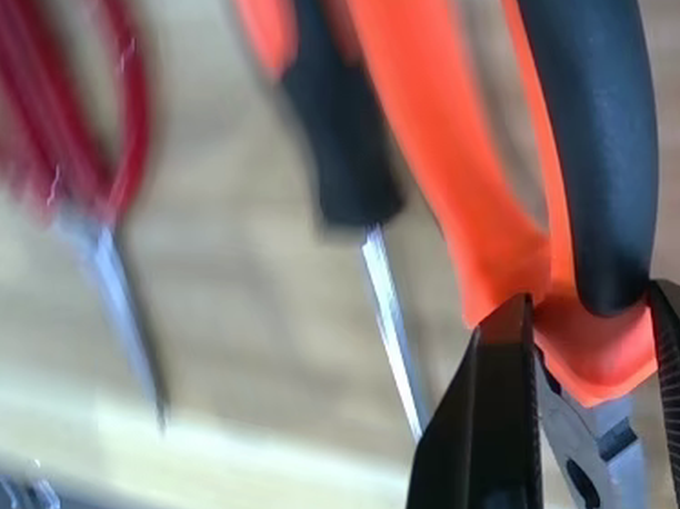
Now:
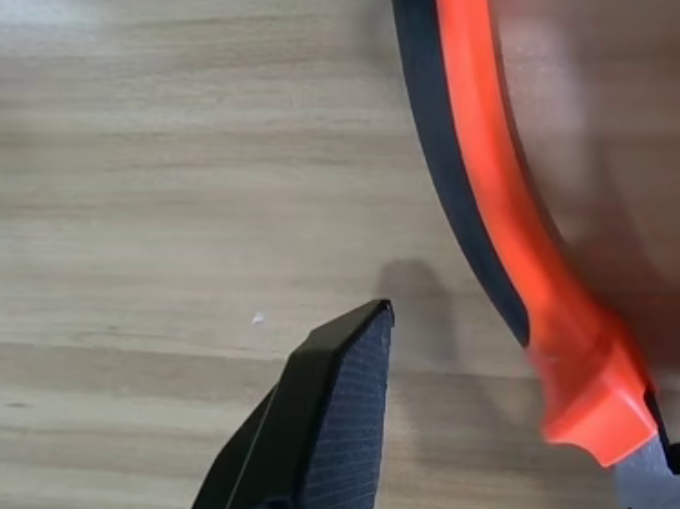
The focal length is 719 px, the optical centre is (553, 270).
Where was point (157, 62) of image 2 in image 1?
hidden
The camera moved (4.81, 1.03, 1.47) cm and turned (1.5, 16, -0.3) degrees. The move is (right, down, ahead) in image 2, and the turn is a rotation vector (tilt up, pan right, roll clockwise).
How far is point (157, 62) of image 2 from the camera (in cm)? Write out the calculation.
Match in image 1: hidden, so can't triangulate
Estimated depth ≈ 12.9 cm
